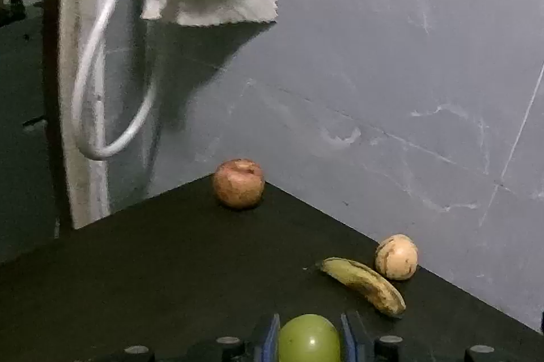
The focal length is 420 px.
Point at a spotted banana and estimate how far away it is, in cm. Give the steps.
Position in the image: (365, 285)
Edge pixels: (329, 257), (404, 311)
Size in pixels = √((404 − 329)² + (311 − 257)²) = 92 px
Real size ≈ 10.0 cm
Distance from the camera = focal length × real size ÷ size in pixels = 420 × 10.0 ÷ 92 = 45.7 cm
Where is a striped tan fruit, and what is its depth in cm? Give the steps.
Position in the image: (396, 257)
Edge pixels: (374, 257), (418, 257)
Size in pixels = 418 − 374 = 44 px
Real size ≈ 5.0 cm
Distance from the camera = focal length × real size ÷ size in pixels = 420 × 5.0 ÷ 44 = 47.7 cm
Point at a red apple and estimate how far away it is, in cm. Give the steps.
Position in the image: (238, 183)
Edge pixels: (214, 190), (264, 179)
Size in pixels = √((264 − 214)² + (190 − 179)²) = 51 px
Real size ≈ 6.6 cm
Distance from the camera = focal length × real size ÷ size in pixels = 420 × 6.6 ÷ 51 = 54.4 cm
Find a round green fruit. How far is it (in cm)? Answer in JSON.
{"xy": [309, 345], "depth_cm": 14.3}
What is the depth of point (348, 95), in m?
0.499
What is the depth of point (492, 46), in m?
0.380
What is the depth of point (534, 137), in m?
0.392
